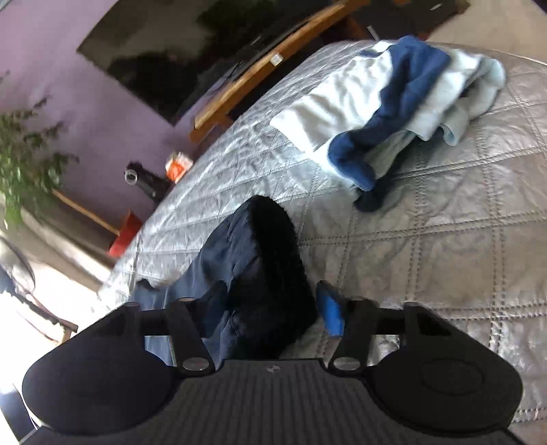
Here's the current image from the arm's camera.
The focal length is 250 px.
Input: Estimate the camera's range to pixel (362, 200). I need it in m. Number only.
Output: 0.157
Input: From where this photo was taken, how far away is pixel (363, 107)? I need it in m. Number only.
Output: 0.188
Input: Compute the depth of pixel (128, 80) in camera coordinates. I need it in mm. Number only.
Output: 768
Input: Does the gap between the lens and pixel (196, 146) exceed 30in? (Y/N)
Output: Y
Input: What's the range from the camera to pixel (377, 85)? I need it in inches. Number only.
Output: 7.4
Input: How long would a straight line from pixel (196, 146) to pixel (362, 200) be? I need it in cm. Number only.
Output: 127.2
